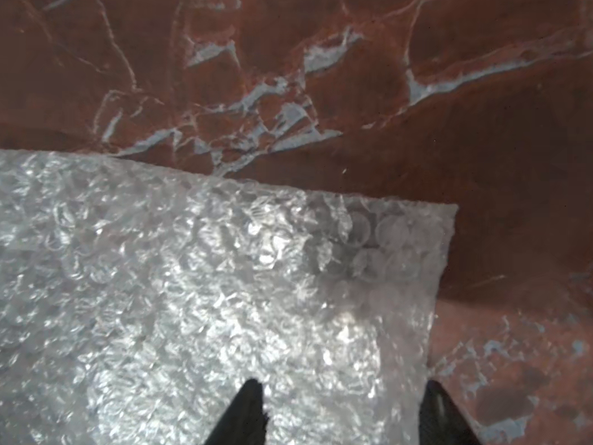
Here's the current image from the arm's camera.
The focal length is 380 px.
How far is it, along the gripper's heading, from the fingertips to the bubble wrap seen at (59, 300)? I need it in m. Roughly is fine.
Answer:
Around 0.04 m to go.
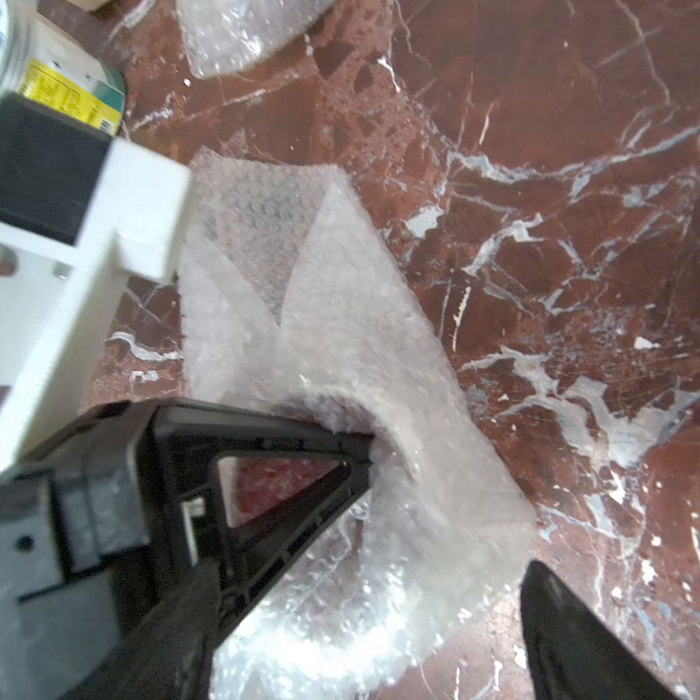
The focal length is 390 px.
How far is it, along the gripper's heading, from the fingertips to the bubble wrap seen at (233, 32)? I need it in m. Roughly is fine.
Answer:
Around 0.21 m to go.
